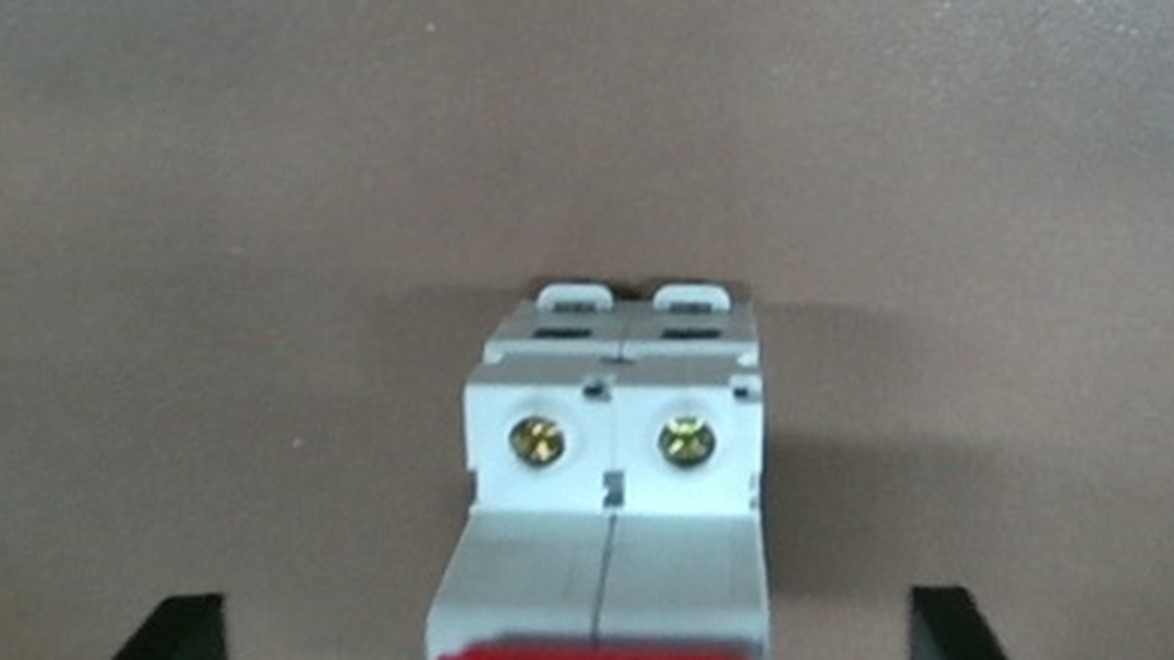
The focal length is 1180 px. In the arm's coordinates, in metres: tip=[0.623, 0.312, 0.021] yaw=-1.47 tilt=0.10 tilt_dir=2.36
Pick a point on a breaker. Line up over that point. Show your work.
Breaker: at (600, 622)
Spot straight below the gripper: (568, 612)
Offset right in the image ≈ 0.009 m
Offset up in the image ≈ 0.022 m
Image right, in the arm's axes = (cos(yaw), sin(yaw)) = (cos(-1.47), sin(-1.47)) = (0.101, -0.995)
Image up, in the arm's axes = (-sin(yaw), cos(yaw)) = (0.995, 0.101)
Move = offset right · image right + offset up · image up = 0.009 · (0.101, -0.995) + 0.022 · (0.995, 0.101) = (0.023, -0.007) m
Target = tip + move = (0.623, 0.312) + (0.023, -0.007) = (0.646, 0.305) m
Length of the move = √(0.023² + (-0.007)²) = 0.024 m
Lined up to begin with (within 0.02 m)? 0.024 ≥ 0.02, so no
